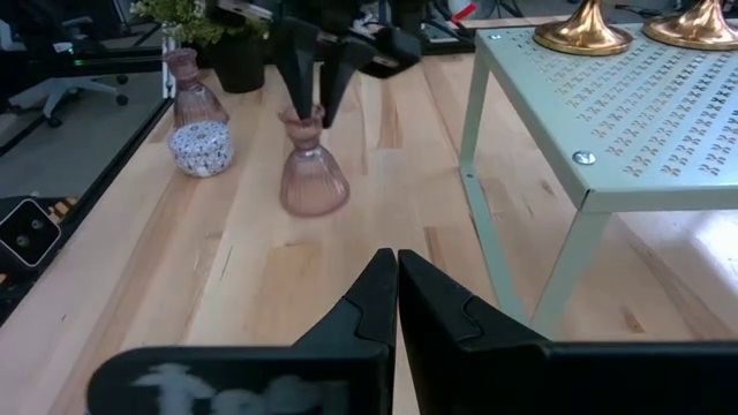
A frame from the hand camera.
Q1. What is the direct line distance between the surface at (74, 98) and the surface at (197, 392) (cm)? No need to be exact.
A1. 336 cm

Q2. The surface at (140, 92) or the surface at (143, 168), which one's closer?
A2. The surface at (143, 168)

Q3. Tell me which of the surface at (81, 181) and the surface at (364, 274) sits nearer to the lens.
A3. The surface at (364, 274)

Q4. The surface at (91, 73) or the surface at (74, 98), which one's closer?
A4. The surface at (91, 73)

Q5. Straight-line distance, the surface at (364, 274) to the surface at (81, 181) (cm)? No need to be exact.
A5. 227 cm

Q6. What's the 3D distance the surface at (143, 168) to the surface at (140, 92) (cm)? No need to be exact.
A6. 270 cm

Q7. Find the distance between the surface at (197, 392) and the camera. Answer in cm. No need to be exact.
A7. 3 cm

